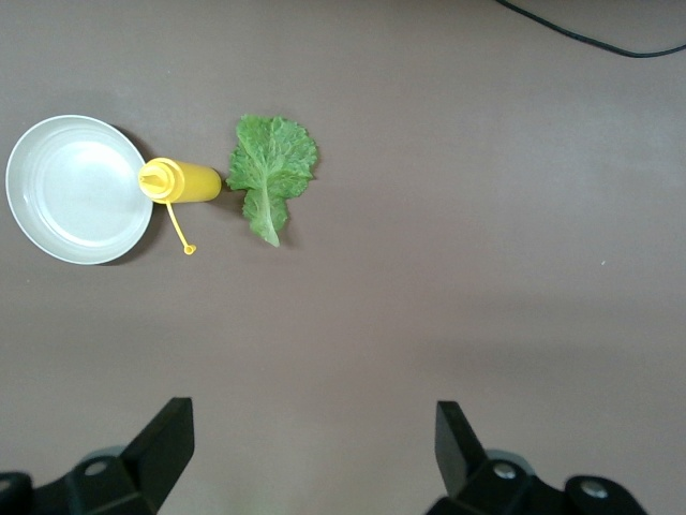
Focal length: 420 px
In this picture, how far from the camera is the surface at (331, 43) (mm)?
About 540 mm
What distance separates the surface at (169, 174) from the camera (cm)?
About 42.7 cm
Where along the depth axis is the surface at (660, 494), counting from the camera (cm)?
About 63.4 cm
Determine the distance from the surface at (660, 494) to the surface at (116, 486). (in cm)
About 81.8 cm
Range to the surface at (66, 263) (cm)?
About 59.6 cm
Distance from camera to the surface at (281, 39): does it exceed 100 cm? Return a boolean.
False
